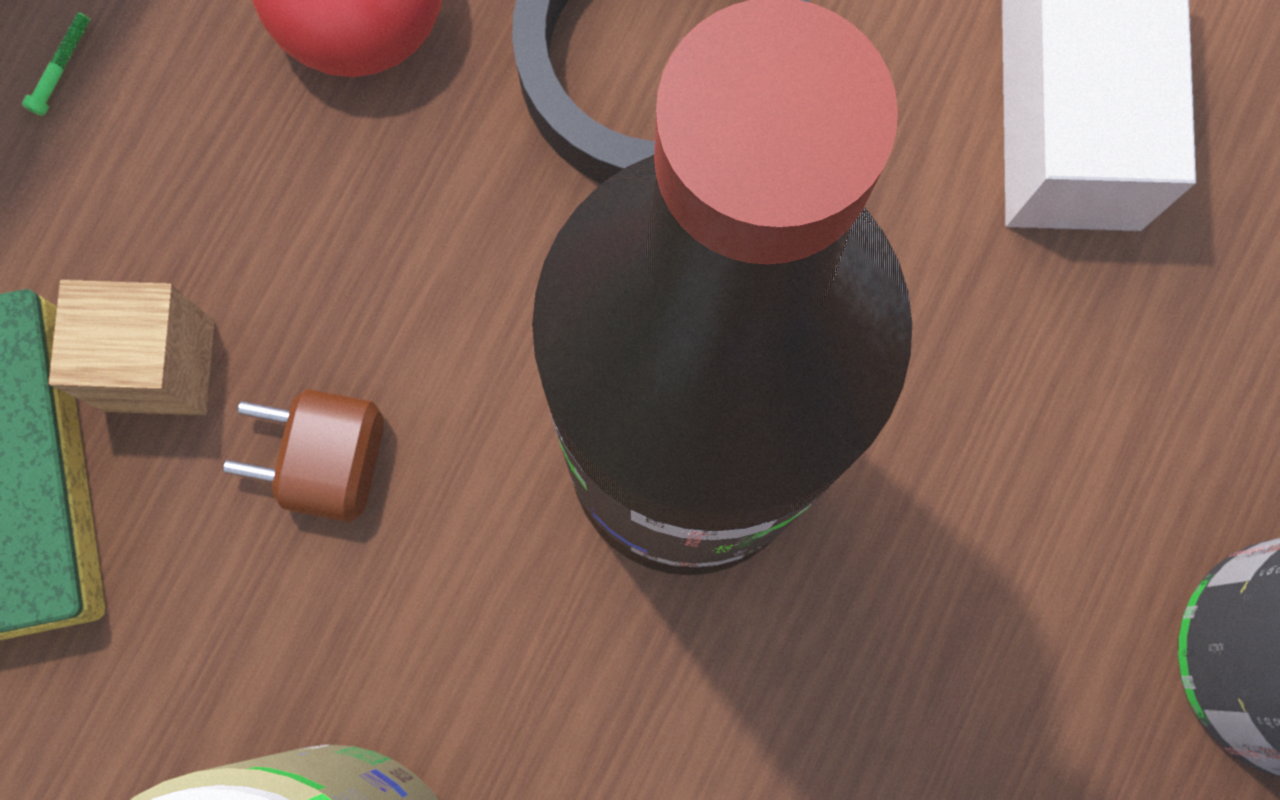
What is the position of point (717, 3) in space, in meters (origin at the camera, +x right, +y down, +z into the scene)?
(0.026, -0.135, 0.510)

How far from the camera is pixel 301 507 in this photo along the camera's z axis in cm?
45.8

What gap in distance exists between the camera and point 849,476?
1.578ft

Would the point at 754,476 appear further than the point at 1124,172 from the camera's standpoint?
No

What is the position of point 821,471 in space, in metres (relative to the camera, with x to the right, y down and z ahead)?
(0.035, 0.014, 0.288)

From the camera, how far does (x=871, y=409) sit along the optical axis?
11.25 inches

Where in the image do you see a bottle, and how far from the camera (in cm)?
(730, 295), 21.9 cm

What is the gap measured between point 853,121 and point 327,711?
1.097ft

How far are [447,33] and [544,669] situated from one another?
21.5 centimetres

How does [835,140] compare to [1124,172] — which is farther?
[1124,172]

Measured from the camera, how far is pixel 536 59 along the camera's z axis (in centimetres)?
48.1

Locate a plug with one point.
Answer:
(320, 454)

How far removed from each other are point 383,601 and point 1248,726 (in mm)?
260

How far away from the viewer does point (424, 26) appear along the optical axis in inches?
18.75

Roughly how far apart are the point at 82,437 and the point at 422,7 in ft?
0.576

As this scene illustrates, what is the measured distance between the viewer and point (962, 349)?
1.603ft

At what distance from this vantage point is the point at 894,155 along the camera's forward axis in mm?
500

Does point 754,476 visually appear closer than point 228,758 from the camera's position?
Yes

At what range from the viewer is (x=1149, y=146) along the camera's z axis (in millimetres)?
448
